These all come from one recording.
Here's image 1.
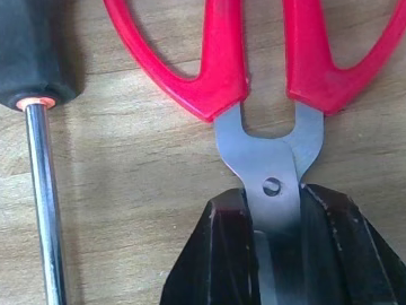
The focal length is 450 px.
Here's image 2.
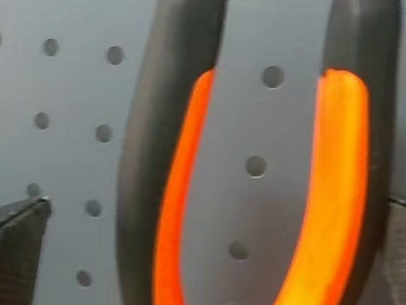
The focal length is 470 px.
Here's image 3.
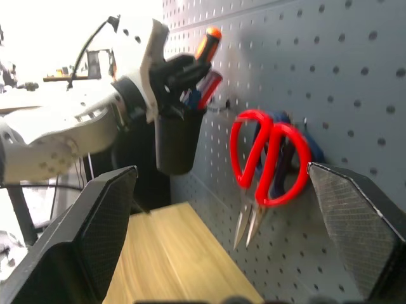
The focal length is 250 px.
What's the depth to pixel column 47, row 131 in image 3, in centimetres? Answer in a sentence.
Relative to the camera, pixel column 47, row 131 in image 3 sits at a depth of 22.0 cm.

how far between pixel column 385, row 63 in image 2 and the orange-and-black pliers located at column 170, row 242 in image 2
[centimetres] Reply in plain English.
Straight-line distance, pixel column 385, row 63 in image 2 to the orange-and-black pliers located at column 170, row 242 in image 2: 5.1 cm.

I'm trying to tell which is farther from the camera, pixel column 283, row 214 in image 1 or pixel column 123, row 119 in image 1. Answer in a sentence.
Between pixel column 123, row 119 in image 1 and pixel column 283, row 214 in image 1, the one that lies farther from the camera is pixel column 123, row 119 in image 1.

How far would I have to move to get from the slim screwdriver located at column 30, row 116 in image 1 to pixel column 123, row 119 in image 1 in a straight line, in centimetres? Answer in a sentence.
Measured in 3D, the distance from the slim screwdriver located at column 30, row 116 in image 1 to pixel column 123, row 119 in image 1 is 2.2 cm.

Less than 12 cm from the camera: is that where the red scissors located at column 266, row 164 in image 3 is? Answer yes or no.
No

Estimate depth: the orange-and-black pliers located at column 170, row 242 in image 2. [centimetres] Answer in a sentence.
The orange-and-black pliers located at column 170, row 242 in image 2 appears at a camera distance of 8.6 cm.

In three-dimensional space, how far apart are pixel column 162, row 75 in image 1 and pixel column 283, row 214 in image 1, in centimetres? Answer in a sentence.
The distance separating pixel column 162, row 75 in image 1 and pixel column 283, row 214 in image 1 is roughly 4.6 cm.

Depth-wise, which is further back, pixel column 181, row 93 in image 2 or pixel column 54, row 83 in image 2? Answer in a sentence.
Looking at pixel column 181, row 93 in image 2 and pixel column 54, row 83 in image 2, the one further back is pixel column 54, row 83 in image 2.

